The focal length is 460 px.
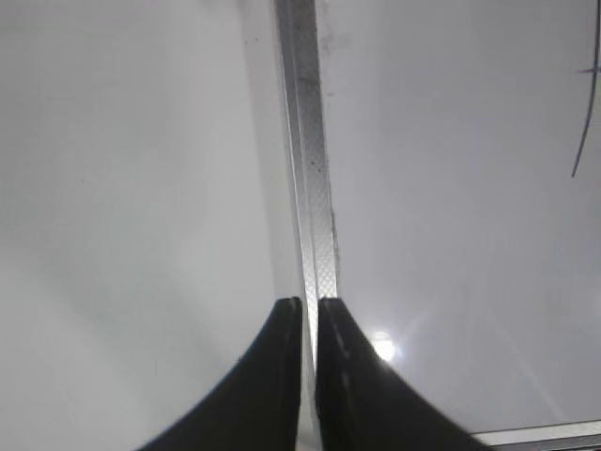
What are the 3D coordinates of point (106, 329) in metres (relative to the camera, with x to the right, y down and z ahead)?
(-0.105, 0.064, 0.252)

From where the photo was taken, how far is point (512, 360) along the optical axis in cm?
26.5

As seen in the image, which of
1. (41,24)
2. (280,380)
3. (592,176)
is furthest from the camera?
(592,176)

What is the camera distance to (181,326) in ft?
0.83

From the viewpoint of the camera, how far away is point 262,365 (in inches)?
3.30

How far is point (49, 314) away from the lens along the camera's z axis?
248mm

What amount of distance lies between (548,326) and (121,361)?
23.8cm

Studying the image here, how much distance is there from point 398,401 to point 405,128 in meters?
0.17

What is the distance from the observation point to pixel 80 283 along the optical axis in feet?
0.80

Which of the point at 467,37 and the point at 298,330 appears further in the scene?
the point at 467,37

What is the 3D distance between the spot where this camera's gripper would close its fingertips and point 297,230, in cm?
11.9

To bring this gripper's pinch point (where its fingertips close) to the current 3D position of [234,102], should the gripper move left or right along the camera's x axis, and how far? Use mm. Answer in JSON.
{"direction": "left", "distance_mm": 33}

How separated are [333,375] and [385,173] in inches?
6.15

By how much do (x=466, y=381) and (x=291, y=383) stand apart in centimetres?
22.4

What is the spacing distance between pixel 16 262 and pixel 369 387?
22.4cm

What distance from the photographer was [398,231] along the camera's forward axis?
0.24 metres

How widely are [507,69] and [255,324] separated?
7.05 inches

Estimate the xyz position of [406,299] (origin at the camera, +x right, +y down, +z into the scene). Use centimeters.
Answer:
(5.7, 4.8, 25.0)

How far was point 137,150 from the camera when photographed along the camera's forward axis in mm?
221

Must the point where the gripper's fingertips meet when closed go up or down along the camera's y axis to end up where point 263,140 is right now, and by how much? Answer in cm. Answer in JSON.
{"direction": "up", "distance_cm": 6.9}

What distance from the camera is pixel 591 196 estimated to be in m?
0.23

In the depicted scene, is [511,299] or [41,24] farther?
[511,299]

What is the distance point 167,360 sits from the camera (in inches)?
10.22

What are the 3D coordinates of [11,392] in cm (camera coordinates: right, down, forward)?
(-16.3, 10.3, 26.3)

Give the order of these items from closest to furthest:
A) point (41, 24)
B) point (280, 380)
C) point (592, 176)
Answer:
point (280, 380)
point (41, 24)
point (592, 176)

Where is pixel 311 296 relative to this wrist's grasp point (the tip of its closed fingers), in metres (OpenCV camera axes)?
(0.003, 0.011, 0.130)

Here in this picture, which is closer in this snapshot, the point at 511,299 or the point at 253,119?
the point at 253,119
